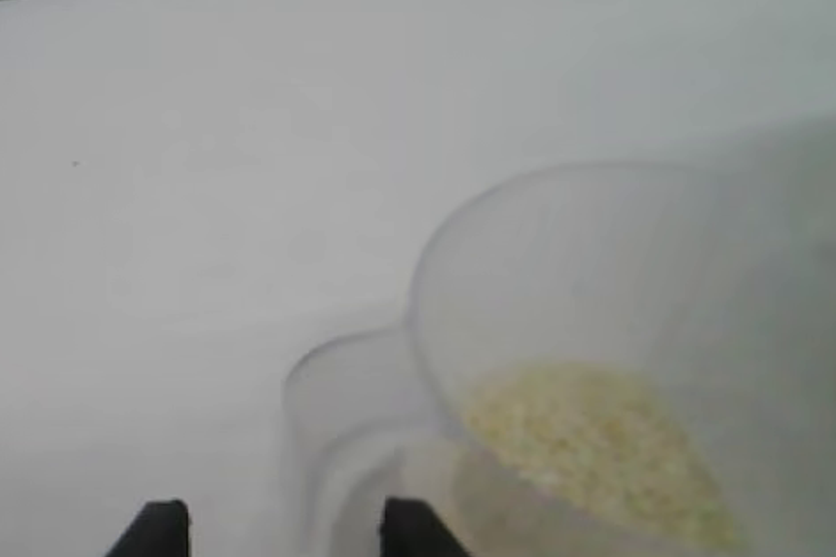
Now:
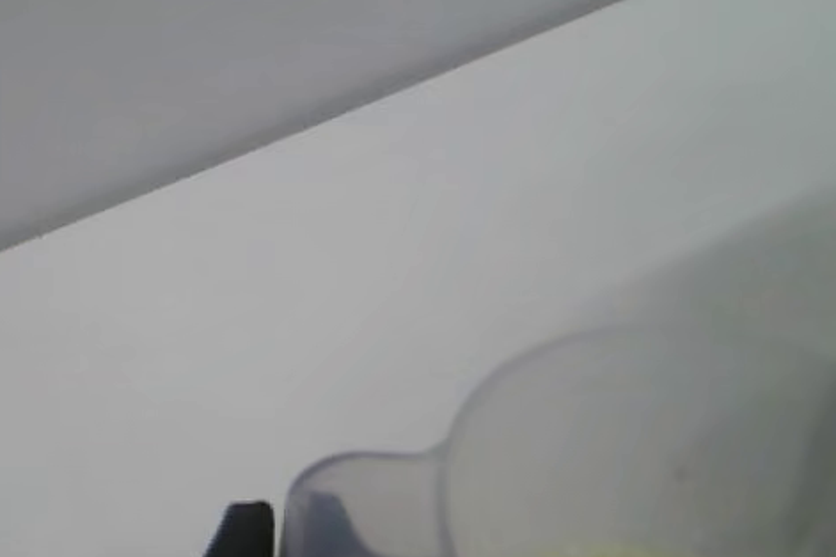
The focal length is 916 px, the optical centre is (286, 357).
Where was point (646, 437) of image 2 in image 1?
[728, 262]
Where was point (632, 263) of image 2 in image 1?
[754, 122]
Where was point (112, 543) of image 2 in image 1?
[231, 238]
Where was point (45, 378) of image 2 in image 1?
[185, 97]
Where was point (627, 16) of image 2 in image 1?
out of view
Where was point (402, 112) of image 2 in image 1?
out of view
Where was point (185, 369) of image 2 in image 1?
[316, 118]
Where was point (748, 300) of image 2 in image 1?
out of view
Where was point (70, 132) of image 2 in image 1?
out of view
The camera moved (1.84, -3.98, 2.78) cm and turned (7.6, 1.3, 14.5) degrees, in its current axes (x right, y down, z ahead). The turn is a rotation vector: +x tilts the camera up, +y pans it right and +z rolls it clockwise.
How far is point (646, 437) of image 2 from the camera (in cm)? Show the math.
Same point in image 1: (728, 262)
Lens distortion: small
Corrected for the turn = (728, 262) rotated by (-7.6, -1.3, -14.5) degrees = (676, 280)
Parallax in y = 280 − 437 = -157 px
Pixels from centre = 280 − 357 = -77 px
Depth = (focal length × move down − pixels from centre × move ahead) / parallax = (916 × (-3.98) − (-77) × 2.78) / (-157) = (-3645.68 − (-214.06)) / (-157) = -3431.62 / (-157) = 21.9 cm
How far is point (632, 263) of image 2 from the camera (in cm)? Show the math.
Same point in image 1: (754, 122)
Lens distortion: small
Corrected for the turn = (754, 122) rotated by (-7.6, -1.3, -14.5) degrees = (658, 147)
Parallax in y = 147 − 263 = -116 px
Pixels from centre = 147 − 357 = -210 px
Depth = (focal length × move down − pixels from centre × move ahead) / parallax = (916 × (-3.98) − (-210) × 2.78) / (-116) = (-3645.68 − (-583.8)) / (-116) = -3061.88 / (-116) = 26.4 cm
